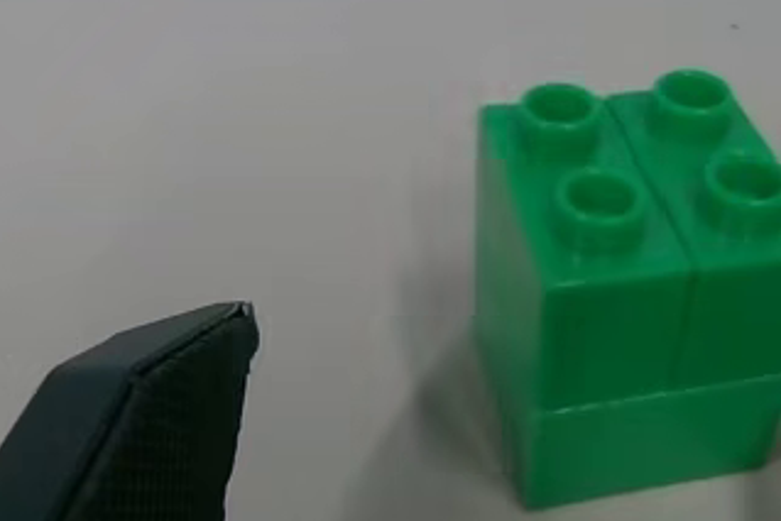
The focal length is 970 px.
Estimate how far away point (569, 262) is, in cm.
9.2
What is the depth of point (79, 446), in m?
0.067
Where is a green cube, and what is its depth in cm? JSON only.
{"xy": [645, 294], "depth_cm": 9.2}
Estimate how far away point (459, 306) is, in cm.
12.8
